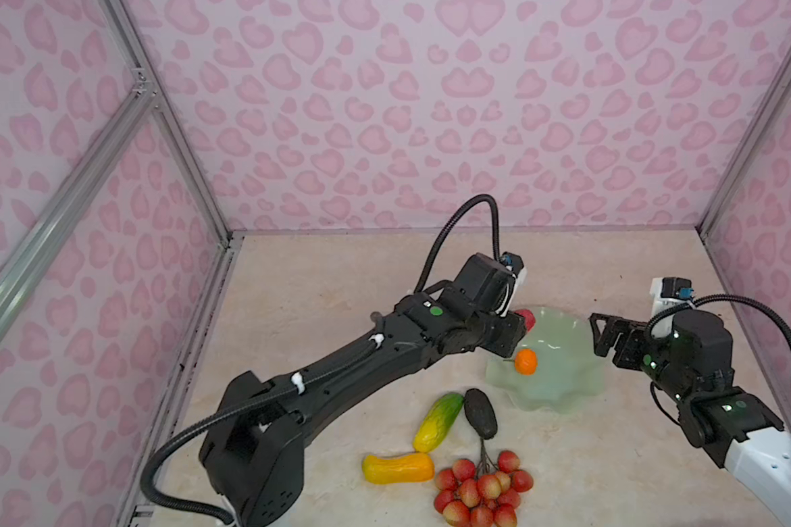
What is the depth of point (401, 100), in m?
1.014
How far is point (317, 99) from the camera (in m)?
1.010
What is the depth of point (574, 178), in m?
1.166
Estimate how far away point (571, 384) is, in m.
0.959
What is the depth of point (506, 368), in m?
0.979
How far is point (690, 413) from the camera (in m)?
0.593
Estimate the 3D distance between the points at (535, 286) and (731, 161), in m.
0.515
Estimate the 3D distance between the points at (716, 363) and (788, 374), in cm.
55.9
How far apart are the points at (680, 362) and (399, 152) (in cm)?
71.9
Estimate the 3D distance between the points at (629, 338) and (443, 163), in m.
0.593
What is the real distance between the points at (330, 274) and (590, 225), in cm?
64.7
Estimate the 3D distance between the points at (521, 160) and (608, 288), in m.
0.347
